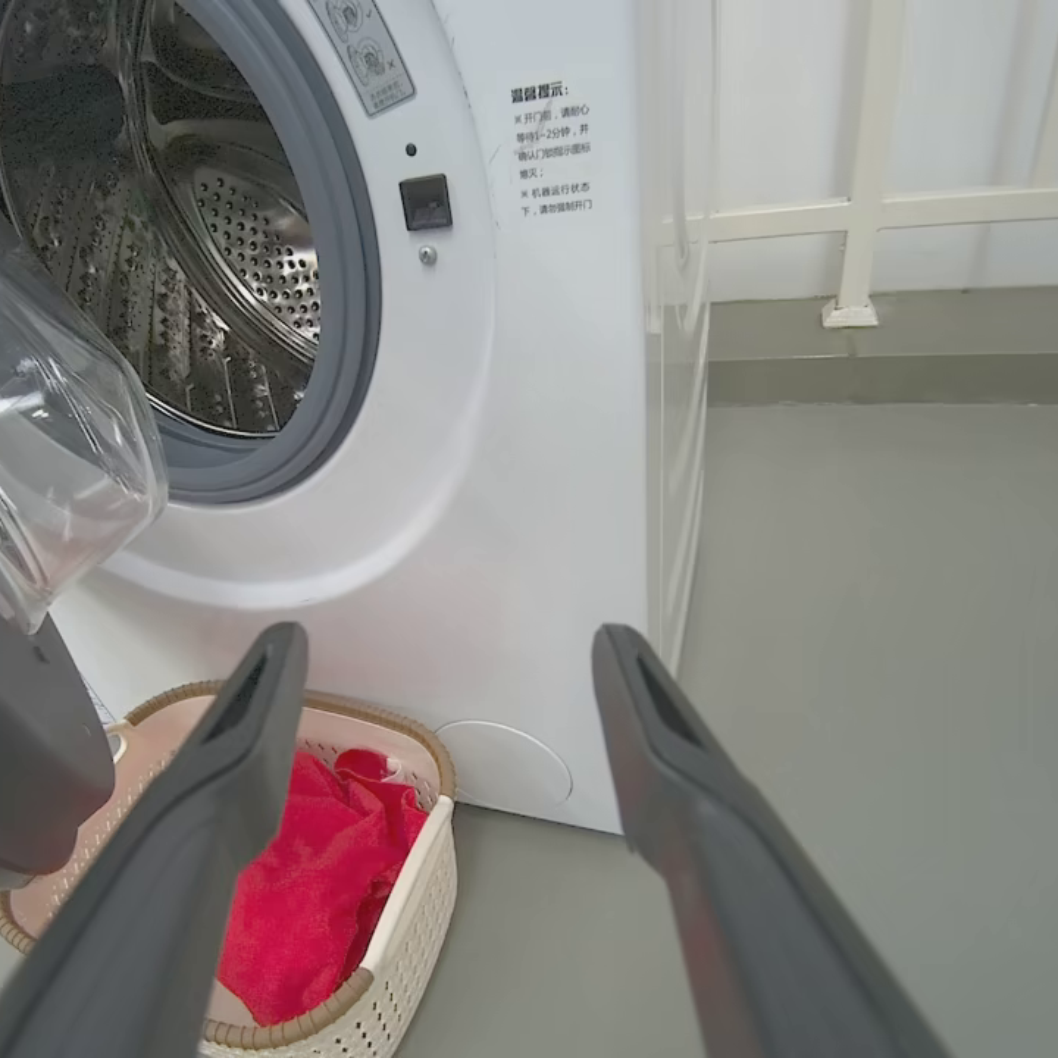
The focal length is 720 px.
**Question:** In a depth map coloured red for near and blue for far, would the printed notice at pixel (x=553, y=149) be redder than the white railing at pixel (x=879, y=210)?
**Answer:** yes

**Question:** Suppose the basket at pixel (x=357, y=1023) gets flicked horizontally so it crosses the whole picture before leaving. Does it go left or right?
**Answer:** right

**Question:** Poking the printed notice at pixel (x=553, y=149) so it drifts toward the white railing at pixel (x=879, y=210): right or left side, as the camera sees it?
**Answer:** left

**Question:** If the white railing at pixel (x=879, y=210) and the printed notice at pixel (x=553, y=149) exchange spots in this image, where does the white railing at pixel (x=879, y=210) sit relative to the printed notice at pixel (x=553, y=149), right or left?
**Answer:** left

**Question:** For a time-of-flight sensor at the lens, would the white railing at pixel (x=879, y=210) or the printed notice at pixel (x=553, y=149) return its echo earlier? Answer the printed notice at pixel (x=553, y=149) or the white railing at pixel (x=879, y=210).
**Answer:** the printed notice

